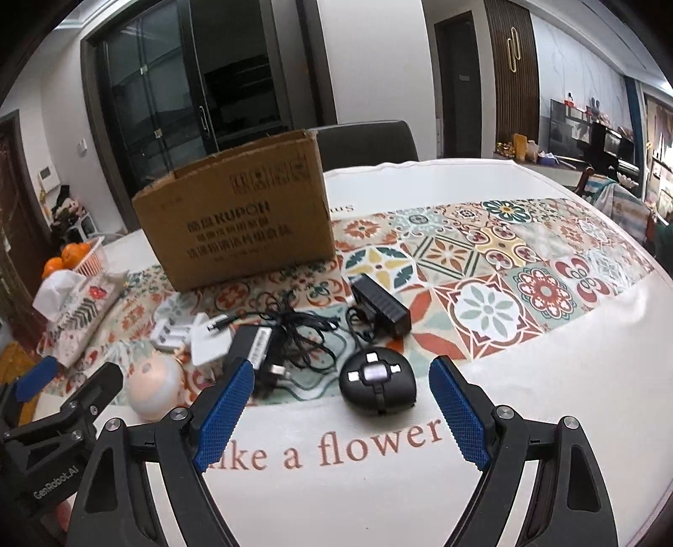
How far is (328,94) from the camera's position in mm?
1082

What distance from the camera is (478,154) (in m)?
2.391

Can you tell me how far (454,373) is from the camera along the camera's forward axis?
94mm

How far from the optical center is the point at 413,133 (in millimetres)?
1279

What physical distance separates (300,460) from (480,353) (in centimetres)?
16.7

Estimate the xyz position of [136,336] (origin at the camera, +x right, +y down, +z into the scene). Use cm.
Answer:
(-27.5, 6.3, 26.5)

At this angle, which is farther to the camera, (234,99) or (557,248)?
(234,99)

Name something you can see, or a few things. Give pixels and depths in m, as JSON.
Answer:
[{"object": "tablecloth", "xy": [540, 382], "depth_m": 0.159}, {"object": "round black plastic adapter", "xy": [377, 383], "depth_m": 0.164}]

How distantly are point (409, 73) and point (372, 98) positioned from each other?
10.92 inches

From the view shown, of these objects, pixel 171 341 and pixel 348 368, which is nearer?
pixel 348 368

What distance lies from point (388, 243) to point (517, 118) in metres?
2.867

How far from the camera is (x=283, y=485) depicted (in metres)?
0.138

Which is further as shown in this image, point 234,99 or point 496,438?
point 234,99

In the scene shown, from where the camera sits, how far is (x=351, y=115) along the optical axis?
1.175 m

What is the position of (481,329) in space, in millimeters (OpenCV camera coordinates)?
(130, 37, 212)

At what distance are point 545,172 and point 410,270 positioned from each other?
2.698 m

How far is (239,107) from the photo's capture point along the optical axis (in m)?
2.509

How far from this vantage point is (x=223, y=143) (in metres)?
2.662
